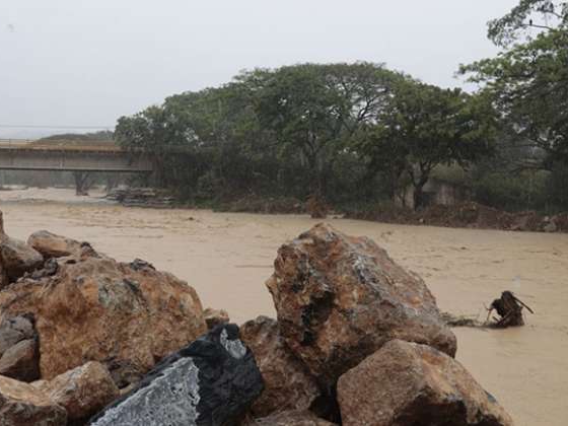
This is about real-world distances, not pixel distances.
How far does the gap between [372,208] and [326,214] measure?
87.4 inches

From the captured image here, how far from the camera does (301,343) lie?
3698 millimetres

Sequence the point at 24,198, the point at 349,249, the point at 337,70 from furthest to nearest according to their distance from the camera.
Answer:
the point at 24,198 → the point at 337,70 → the point at 349,249

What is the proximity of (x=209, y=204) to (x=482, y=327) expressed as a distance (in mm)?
26616

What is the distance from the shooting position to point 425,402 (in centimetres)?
287

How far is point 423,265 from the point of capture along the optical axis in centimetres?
1202

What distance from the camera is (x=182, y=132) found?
34592 millimetres

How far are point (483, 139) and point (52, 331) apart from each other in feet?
68.8

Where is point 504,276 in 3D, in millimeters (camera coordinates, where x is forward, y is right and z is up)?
(10957, 3949, -1135)

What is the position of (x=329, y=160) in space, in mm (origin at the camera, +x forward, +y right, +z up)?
(30580, 2270, 2635)

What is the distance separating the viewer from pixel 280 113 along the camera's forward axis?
92.1ft

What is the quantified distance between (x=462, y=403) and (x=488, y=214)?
2004cm

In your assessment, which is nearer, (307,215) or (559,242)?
(559,242)

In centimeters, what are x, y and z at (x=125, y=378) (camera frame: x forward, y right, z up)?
(367, -97, -101)

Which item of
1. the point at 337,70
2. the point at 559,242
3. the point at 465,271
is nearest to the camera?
the point at 465,271

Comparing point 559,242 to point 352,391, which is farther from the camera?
point 559,242

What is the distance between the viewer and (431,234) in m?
18.7

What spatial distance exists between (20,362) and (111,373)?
29.7 inches

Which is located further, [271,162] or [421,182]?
[271,162]

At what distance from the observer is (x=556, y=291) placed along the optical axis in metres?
9.58

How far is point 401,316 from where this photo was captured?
350 centimetres

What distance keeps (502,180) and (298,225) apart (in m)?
9.80

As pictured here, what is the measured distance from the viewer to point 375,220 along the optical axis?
2406cm
